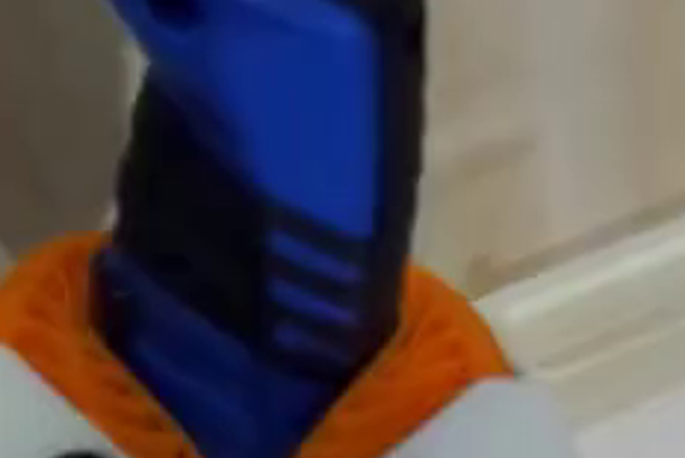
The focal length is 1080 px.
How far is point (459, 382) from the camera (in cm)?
16.4
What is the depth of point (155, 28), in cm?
14.7
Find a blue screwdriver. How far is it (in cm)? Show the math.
Pixel: (252, 193)
Opposite edges: (114, 242), (409, 248)
Apparent size = √((409 - 114)² + (248 - 242)²) = 295 px
Actual size ≈ 4.6 cm
Depth = focal length · actual size / apparent size = 1080 · 4.6 / 295 = 16.8 cm
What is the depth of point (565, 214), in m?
0.424
